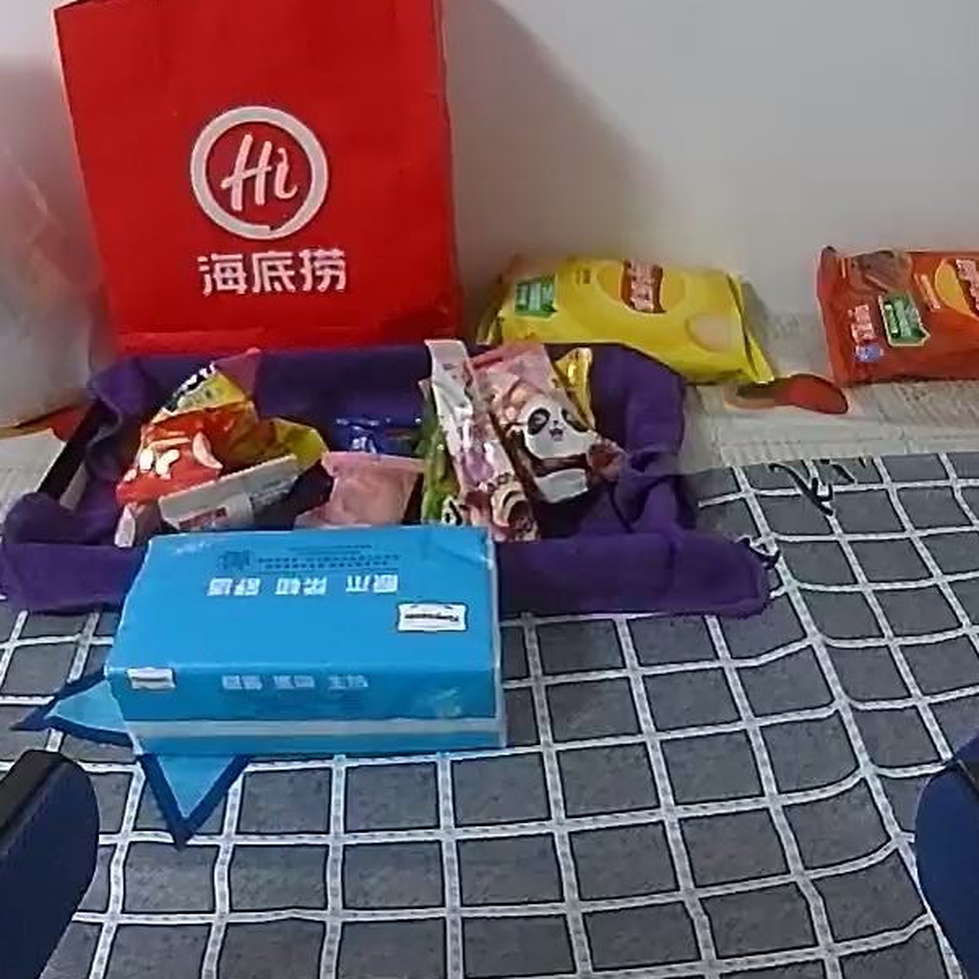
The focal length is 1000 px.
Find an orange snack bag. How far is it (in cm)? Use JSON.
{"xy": [898, 317], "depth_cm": 65.2}
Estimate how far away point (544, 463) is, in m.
0.491
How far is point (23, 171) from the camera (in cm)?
60.1
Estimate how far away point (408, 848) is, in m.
0.359
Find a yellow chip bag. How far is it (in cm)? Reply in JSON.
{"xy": [682, 317], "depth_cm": 64.8}
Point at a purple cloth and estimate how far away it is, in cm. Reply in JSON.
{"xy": [619, 551], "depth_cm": 45.0}
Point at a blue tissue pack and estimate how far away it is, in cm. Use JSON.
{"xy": [348, 638], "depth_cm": 37.5}
